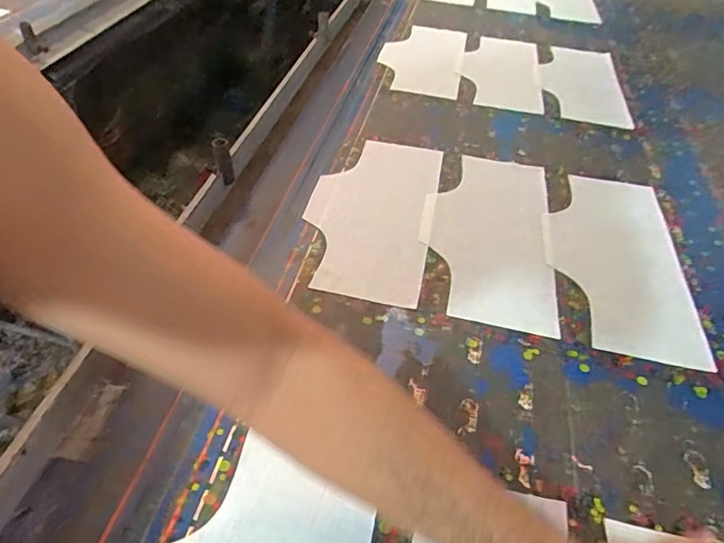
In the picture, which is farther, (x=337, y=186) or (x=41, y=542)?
(x=337, y=186)

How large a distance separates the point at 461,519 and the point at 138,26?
1.505m

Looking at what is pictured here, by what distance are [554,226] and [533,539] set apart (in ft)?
1.475

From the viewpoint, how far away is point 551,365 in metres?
0.521

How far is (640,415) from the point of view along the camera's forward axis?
0.487 meters

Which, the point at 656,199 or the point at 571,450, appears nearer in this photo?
the point at 571,450

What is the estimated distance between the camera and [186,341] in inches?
10.45

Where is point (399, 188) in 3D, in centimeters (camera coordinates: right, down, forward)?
(5.3, -11.7, 71.8)

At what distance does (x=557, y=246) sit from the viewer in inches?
25.50

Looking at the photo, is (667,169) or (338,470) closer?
(338,470)

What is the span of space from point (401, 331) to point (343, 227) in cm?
17.1

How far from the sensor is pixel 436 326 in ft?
1.774

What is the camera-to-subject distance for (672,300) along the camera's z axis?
1.956 feet

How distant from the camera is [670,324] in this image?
22.42 inches

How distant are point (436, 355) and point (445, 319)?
0.047 meters

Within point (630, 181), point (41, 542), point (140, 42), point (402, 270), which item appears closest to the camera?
point (41, 542)

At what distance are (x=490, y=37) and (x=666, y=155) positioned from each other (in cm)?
49.3

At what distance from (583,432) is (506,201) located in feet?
1.104

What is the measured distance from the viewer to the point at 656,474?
449 mm

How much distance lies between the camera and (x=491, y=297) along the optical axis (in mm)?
568

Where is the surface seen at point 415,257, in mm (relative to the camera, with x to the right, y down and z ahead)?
(64, -17, 615)

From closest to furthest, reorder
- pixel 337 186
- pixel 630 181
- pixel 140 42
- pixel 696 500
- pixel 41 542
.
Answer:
pixel 41 542, pixel 696 500, pixel 337 186, pixel 630 181, pixel 140 42

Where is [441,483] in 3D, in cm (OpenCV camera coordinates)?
(5.0, 13.5, 32.3)
